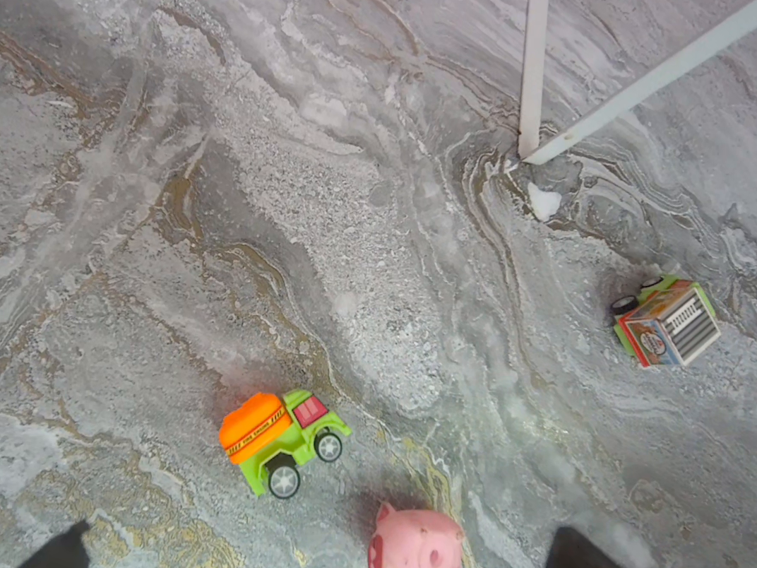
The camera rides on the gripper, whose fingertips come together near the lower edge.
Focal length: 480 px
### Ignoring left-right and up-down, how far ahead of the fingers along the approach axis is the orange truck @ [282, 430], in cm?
Around 8.8 cm to go.

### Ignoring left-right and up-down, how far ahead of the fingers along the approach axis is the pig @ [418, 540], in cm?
Around 7.1 cm to go.

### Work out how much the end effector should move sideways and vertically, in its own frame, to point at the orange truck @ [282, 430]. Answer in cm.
Move 1.4 cm left and 5.2 cm down.

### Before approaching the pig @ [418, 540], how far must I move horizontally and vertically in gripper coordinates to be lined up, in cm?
You'd move 4.3 cm right and 9.3 cm down.

